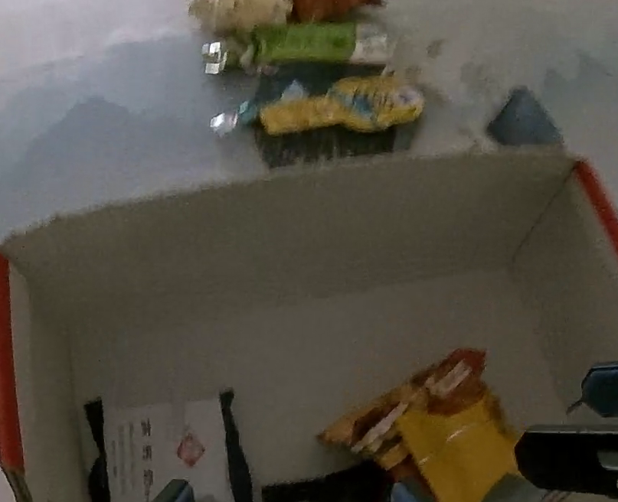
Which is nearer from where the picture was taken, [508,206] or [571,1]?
[508,206]

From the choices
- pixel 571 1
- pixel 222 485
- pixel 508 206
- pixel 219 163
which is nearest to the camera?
pixel 222 485

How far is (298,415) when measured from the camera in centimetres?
29.0

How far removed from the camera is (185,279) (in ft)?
0.898

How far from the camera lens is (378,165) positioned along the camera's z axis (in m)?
0.247

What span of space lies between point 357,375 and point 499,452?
0.313 feet

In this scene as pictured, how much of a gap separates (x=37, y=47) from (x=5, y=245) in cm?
30.8

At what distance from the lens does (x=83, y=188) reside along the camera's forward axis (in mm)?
360

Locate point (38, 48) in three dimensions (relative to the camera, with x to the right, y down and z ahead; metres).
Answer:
(-0.228, -0.184, 0.438)

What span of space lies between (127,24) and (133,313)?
0.301 meters

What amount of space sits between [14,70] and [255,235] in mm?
311

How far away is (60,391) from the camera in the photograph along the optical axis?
25.0 cm

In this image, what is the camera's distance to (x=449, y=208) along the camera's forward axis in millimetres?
286

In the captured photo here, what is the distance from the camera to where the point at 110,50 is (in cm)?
43.9

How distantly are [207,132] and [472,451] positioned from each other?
0.897ft

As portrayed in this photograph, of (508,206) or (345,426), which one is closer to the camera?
(345,426)

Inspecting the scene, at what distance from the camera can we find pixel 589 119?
45.8 centimetres

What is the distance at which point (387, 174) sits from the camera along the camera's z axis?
0.254 meters

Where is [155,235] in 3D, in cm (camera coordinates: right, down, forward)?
(-6.6, -0.8, 24.2)

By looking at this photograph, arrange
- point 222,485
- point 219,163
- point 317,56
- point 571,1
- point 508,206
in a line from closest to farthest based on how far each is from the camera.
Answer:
point 222,485
point 508,206
point 219,163
point 317,56
point 571,1

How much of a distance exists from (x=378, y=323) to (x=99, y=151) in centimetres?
22.2

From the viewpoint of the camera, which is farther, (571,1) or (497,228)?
(571,1)

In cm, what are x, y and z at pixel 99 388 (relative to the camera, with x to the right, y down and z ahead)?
(-11.0, 7.0, 28.3)
